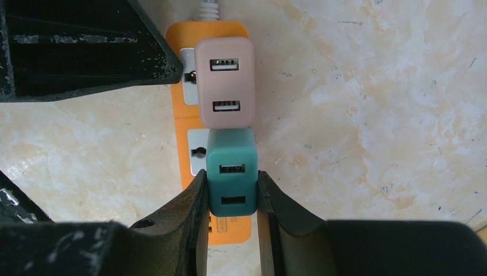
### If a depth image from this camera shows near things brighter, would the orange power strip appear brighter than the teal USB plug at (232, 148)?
no

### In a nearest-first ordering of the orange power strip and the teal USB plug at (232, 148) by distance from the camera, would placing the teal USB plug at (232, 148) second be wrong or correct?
wrong

